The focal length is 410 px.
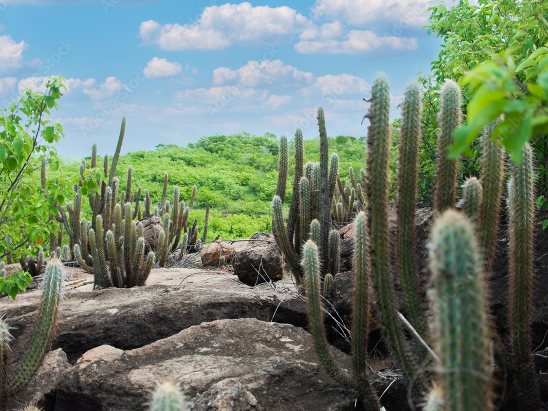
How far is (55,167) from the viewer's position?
3.71 meters

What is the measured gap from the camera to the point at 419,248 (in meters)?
4.14

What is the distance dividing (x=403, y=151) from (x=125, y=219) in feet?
17.4

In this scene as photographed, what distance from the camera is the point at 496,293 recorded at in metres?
3.32

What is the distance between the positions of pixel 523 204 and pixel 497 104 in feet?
5.53

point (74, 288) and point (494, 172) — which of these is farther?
point (74, 288)

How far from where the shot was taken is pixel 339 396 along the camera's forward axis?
2.70 m

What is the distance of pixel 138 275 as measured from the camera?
6330 mm

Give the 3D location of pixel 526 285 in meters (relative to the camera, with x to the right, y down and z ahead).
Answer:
(1.52, 0.48, 2.45)

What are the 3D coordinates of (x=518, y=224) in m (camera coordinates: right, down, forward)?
(1.47, 0.11, 2.45)

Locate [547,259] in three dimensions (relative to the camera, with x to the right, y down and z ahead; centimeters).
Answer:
(226, 44, 336)

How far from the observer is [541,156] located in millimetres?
3609

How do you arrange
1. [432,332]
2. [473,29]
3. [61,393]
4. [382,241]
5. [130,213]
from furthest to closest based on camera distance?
[130,213]
[473,29]
[61,393]
[382,241]
[432,332]

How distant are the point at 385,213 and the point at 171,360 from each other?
2052mm

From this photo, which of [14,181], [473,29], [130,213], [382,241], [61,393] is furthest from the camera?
[130,213]

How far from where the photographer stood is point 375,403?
2.61 m

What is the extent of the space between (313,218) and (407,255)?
257cm

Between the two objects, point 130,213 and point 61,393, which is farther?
point 130,213

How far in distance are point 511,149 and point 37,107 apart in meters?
3.86

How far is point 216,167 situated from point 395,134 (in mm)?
21662

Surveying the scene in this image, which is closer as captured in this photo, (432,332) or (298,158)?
(432,332)

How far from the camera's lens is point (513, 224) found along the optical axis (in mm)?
2484

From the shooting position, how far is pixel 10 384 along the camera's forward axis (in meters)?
2.96
